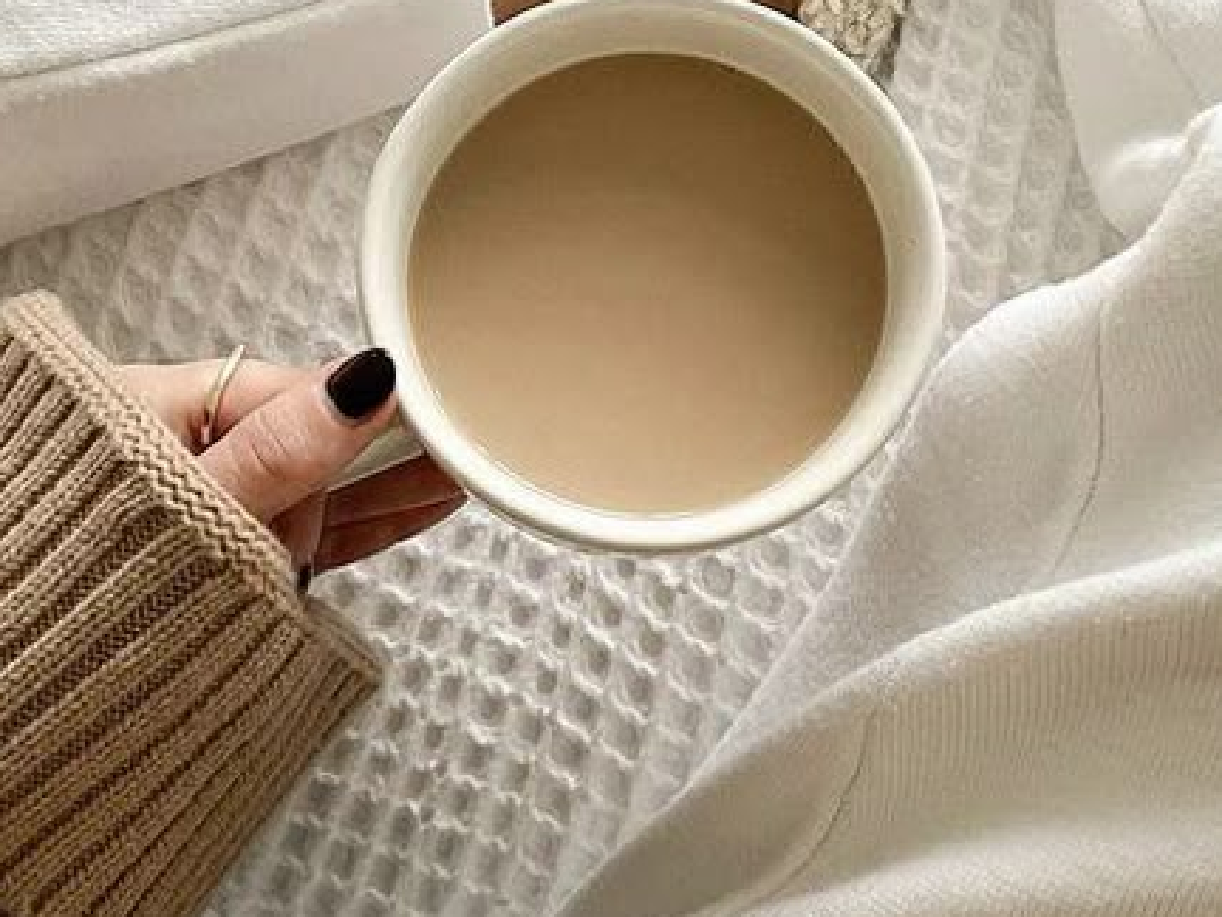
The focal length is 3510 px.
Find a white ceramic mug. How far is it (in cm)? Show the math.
Position in the image: (697, 41)
Endpoints: (363, 267), (934, 216)
Size in the image = sqrt((934 - 363)^2 + (267 - 216)^2) = 573 px
Real size ≈ 10.9 cm
Depth = focal length * real size / size in the image = 3510 * 10.9 / 573 = 66.8 cm
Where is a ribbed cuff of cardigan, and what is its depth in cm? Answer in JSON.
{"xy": [38, 635], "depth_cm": 66.2}
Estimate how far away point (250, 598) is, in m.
0.67
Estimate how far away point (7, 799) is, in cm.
66.3
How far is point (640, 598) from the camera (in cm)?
77.1
